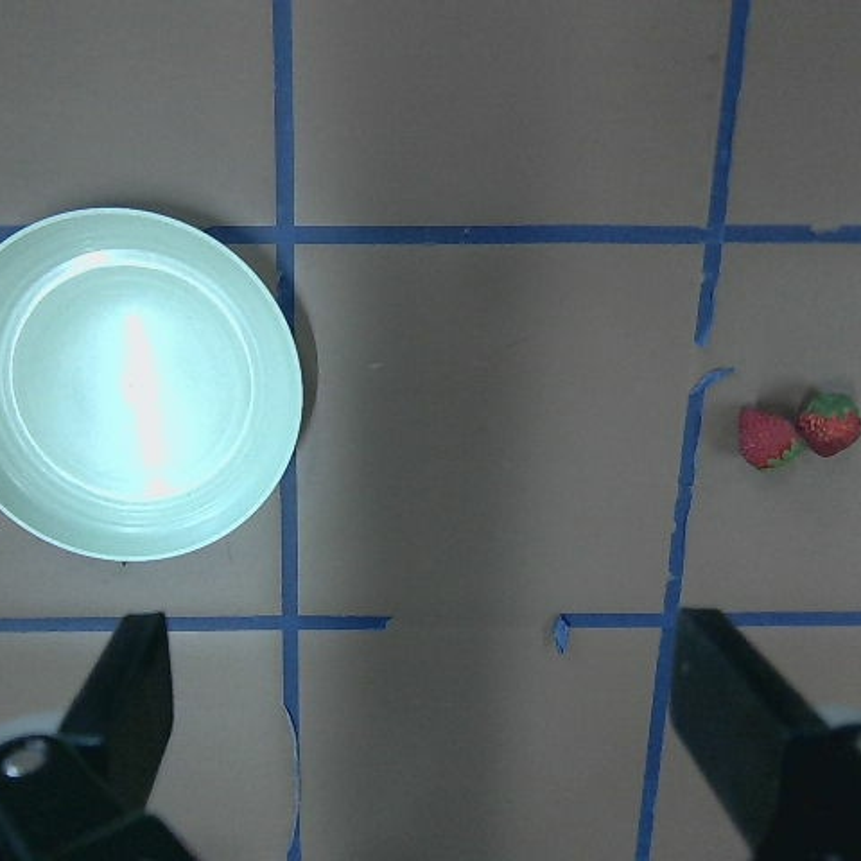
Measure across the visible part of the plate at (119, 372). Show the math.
Actual span: about 19.5 cm
Edges: (120, 210), (120, 558)
Span in pixels = 558 - 210 = 348 px
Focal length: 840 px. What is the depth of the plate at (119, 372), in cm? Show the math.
Distance = focal length * actual span / span in pixels = 840 * 19.5 / 348 = 47.1 cm
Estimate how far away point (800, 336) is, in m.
0.483
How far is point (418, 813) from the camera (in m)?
0.563
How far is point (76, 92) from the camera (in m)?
0.443
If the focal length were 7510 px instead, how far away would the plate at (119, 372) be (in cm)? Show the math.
Distance = focal length * actual span / span in pixels = 7510 * 19.5 / 348 = 420.8 cm
